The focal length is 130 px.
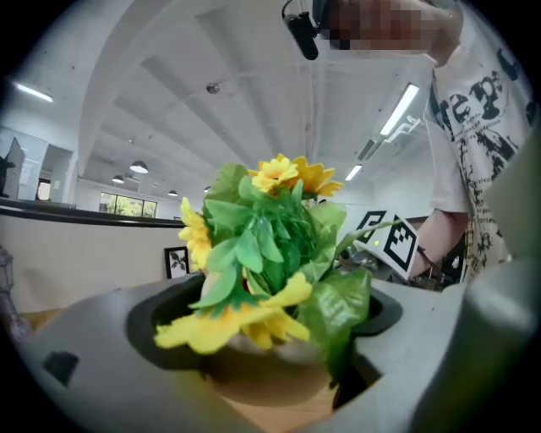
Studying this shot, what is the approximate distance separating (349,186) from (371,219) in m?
5.984

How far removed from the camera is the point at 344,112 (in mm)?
2040

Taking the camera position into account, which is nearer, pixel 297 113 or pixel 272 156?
pixel 297 113

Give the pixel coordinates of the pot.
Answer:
[262,363]

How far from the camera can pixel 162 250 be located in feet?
1.355

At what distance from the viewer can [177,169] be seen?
458.6 centimetres

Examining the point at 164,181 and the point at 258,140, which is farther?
the point at 164,181

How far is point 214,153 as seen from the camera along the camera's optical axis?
4.100 m

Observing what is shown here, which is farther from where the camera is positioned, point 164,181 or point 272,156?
point 164,181

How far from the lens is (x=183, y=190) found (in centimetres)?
542.3

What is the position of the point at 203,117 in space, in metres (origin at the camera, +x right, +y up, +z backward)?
(-1.706, 2.474, -2.523)

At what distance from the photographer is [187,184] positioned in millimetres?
5494

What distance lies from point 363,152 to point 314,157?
5.127 feet

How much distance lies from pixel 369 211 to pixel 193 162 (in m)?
5.691

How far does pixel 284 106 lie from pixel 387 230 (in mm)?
3225

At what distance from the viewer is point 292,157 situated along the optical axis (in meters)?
4.369

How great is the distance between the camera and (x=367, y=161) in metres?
3.346

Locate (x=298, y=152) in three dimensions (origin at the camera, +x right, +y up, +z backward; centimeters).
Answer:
(94.3, 209.9, -398.8)
